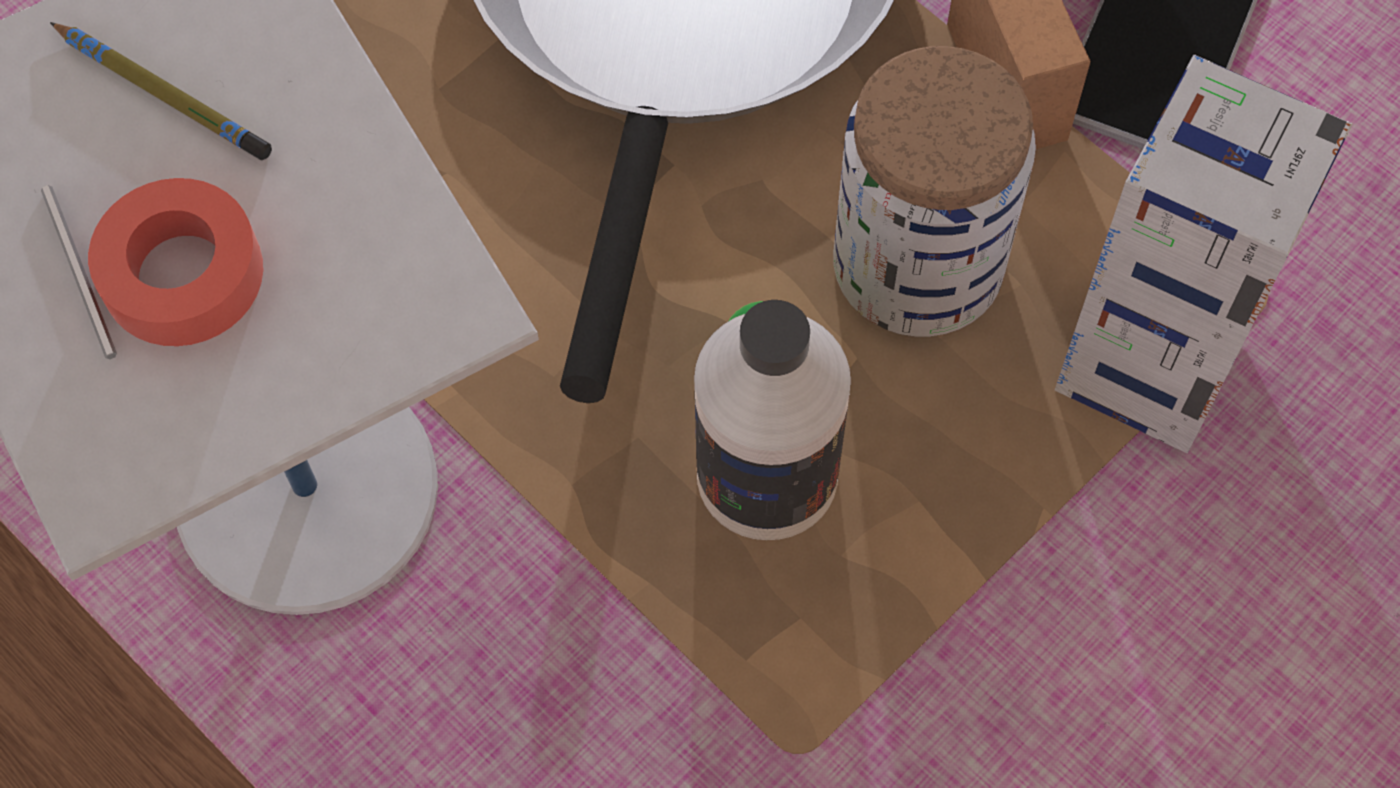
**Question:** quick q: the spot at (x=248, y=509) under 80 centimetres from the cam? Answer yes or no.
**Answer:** No

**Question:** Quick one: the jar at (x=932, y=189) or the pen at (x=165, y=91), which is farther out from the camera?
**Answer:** The jar

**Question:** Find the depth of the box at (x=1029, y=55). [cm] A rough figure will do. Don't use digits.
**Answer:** One hundred five centimetres

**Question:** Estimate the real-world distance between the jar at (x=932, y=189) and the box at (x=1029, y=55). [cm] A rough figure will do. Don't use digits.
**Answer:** Fourteen centimetres

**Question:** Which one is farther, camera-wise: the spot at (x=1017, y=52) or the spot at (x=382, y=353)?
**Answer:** The spot at (x=1017, y=52)

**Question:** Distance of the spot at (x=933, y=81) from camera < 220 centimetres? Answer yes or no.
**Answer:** Yes

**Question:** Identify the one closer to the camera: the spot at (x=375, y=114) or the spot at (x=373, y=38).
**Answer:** The spot at (x=375, y=114)

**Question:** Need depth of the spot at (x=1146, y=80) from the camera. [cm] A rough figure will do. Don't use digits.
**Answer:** One hundred thirteen centimetres

